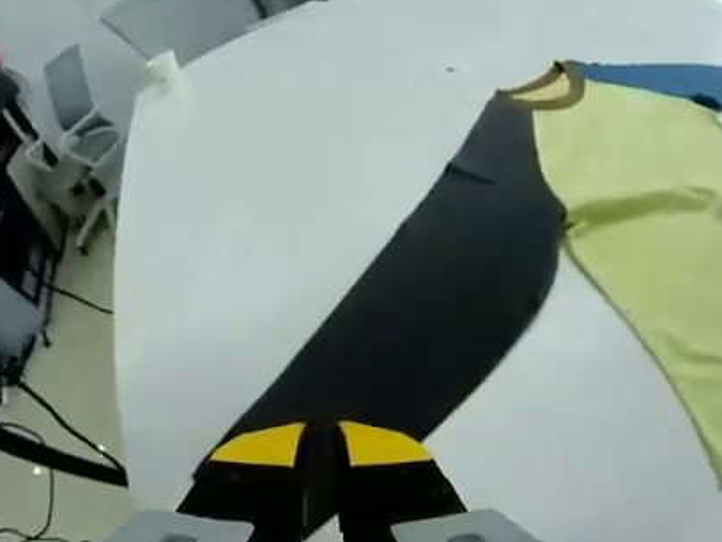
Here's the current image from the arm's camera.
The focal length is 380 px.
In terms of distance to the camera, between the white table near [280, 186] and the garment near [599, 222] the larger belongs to the white table.
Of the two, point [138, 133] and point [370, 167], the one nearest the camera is point [370, 167].
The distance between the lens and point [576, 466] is 7 in.
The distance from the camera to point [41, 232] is 62 in.
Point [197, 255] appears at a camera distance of 13 in.
